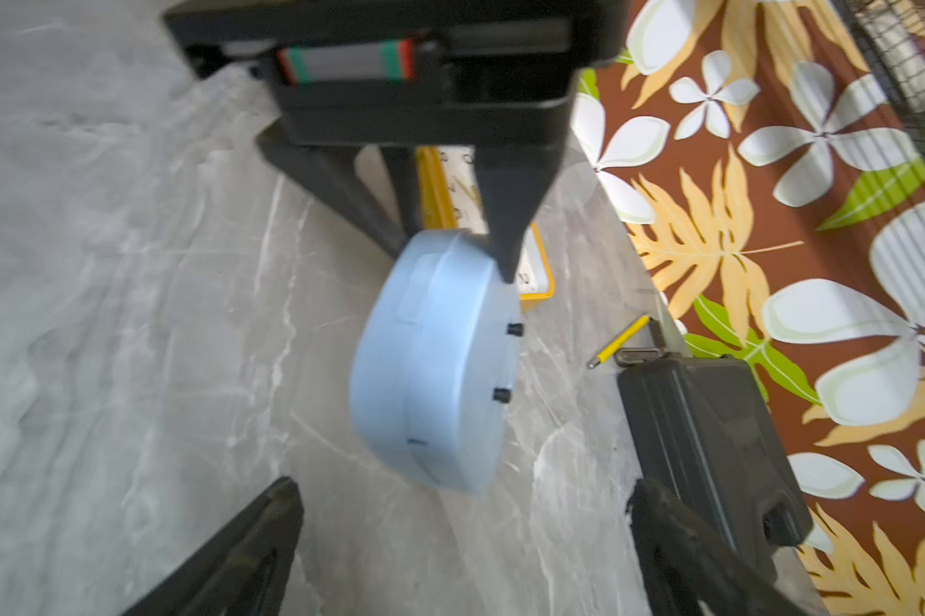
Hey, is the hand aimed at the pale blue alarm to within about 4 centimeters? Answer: Yep.
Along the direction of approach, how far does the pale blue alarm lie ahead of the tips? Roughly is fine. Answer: Still 3 centimeters.
